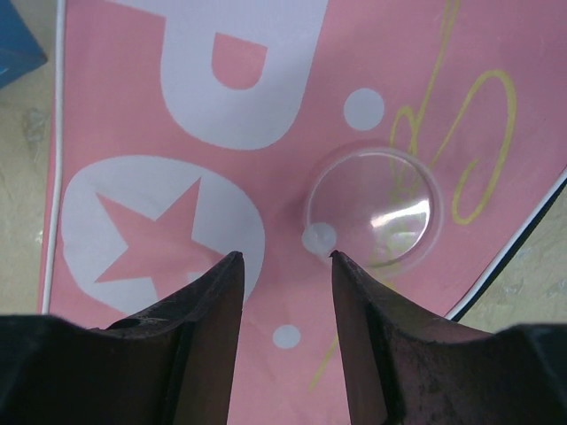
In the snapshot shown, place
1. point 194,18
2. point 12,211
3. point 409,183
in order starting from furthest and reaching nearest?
point 12,211
point 409,183
point 194,18

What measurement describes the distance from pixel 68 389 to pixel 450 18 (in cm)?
17.5

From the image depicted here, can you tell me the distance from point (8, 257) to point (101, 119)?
0.362 ft

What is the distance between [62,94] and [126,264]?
8.5cm

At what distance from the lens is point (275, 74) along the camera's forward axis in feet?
0.501

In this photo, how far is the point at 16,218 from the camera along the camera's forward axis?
0.627 feet

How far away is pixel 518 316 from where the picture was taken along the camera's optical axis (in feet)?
0.683

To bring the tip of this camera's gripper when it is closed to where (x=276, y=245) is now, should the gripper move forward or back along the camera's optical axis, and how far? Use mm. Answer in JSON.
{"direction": "forward", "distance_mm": 31}

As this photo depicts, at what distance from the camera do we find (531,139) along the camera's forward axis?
0.156 metres

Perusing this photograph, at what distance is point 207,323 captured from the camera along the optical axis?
0.083 meters

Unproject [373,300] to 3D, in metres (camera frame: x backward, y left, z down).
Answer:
(-0.090, -0.022, 0.021)

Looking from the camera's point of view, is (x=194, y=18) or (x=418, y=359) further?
(x=194, y=18)

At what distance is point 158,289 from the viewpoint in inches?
7.25

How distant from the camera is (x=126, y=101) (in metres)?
0.153

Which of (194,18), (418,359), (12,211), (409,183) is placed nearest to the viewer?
(418,359)

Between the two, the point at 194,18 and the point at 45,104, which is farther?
the point at 45,104

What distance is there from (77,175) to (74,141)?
16 millimetres

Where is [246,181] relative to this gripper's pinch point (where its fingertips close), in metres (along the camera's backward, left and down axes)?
(-0.019, 0.020, -0.035)

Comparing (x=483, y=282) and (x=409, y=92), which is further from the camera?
(x=483, y=282)

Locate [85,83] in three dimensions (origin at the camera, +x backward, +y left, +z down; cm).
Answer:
(-15.0, 8.9, -5.9)

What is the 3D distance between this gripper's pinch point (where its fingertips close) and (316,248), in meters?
0.035

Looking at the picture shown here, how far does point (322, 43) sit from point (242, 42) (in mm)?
34

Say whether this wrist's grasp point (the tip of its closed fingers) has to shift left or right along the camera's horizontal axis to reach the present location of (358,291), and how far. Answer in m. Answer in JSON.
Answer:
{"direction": "right", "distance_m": 0.020}

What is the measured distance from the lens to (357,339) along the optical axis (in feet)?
0.304

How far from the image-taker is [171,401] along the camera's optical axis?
0.065 m

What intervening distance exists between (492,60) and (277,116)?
96 millimetres

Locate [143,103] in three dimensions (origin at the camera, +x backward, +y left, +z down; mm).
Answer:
(-154, 65, -51)
